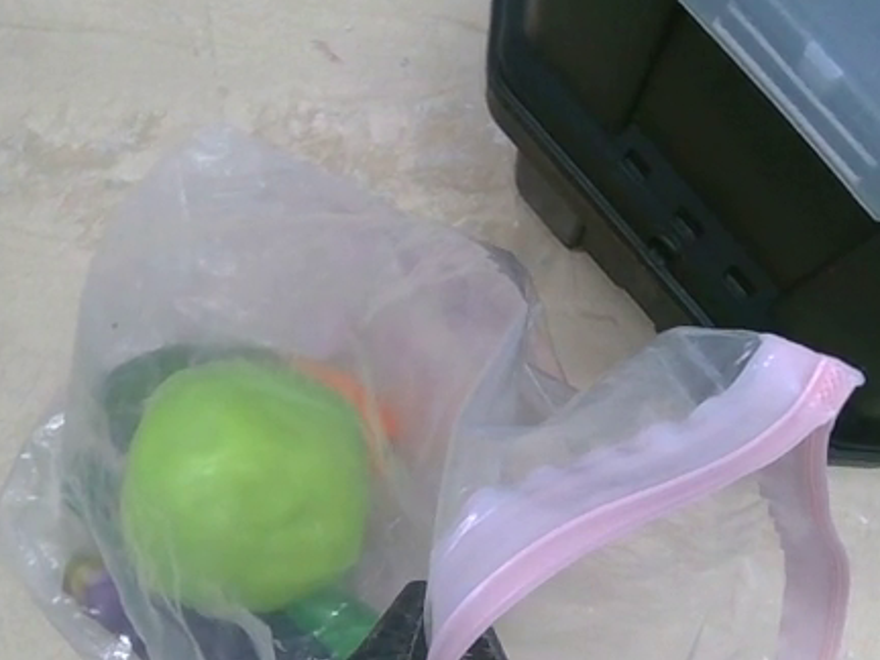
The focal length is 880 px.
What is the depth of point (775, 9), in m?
0.194
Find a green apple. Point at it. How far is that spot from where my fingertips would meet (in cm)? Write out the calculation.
Where the fingertips would meet: at (444, 602), depth ≈ 14.8 cm
Green apple: at (245, 477), depth ≈ 29.8 cm
Ahead = object depth - fingertip depth = 29.8 - 14.8 = 15.0 cm
Right of the fingertips ≈ -7.5 cm
Down from the fingertips ≈ -1.7 cm
Distance = √(ahead² + right² + down²) = √(15.0² + (-7.5)² + (-1.7)²) = 16.9 cm
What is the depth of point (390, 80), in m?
0.402
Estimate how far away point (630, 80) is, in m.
0.244
